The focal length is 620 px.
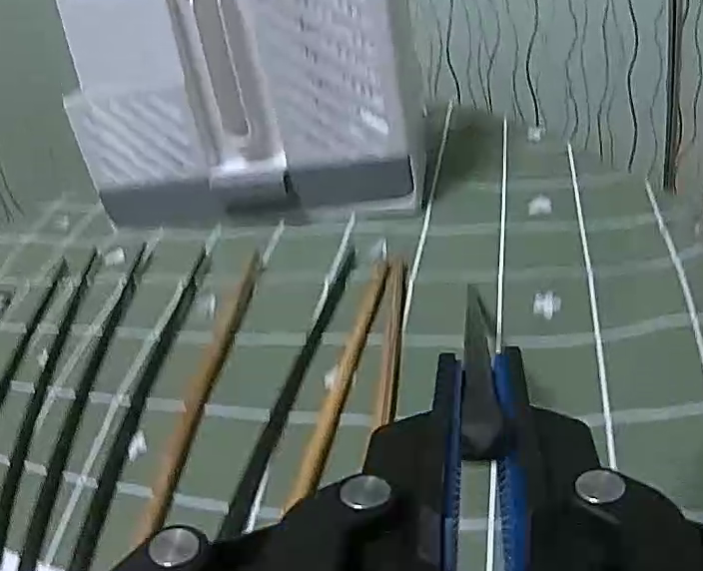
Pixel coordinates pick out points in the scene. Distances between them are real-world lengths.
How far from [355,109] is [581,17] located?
367 millimetres

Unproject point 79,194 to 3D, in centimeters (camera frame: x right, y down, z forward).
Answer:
(-25.5, -7.7, 52.5)

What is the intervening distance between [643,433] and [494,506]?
0.069 meters

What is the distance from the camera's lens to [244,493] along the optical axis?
25.1cm

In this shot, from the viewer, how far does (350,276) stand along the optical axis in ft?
1.153

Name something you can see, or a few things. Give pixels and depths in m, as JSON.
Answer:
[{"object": "cloth", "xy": [578, 307], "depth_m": 0.294}]

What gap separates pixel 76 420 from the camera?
0.301 meters

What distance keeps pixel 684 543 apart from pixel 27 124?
102.4cm

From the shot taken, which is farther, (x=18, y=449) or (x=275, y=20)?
(x=275, y=20)

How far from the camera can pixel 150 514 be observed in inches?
9.70

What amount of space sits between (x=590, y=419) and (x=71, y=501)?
0.794 ft

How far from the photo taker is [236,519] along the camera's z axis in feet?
0.792

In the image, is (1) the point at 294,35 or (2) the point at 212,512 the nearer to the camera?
(2) the point at 212,512

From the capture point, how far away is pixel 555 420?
9.8cm

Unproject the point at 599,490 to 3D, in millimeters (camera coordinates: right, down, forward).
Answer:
(33, 30, 78)

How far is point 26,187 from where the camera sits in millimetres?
888

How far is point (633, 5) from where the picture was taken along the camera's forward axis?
0.534 m

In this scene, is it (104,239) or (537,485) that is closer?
(537,485)
